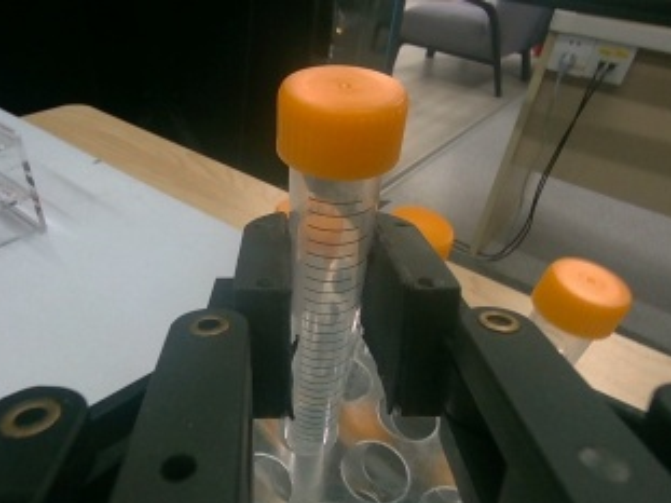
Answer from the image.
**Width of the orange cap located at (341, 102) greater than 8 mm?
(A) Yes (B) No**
A

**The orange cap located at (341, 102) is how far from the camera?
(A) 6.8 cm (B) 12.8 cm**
A

